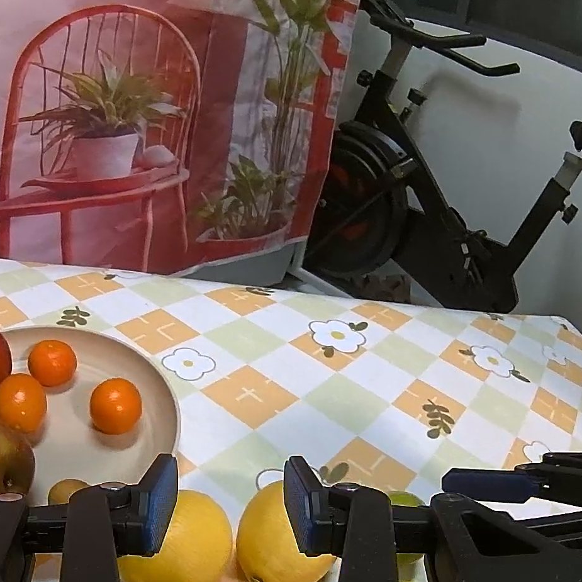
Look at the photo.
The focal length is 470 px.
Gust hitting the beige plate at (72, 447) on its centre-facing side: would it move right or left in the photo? left
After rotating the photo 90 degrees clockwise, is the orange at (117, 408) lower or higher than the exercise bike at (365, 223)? higher
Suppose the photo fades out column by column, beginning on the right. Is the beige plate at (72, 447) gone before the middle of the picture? no
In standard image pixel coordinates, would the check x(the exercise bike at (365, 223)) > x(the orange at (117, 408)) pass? yes
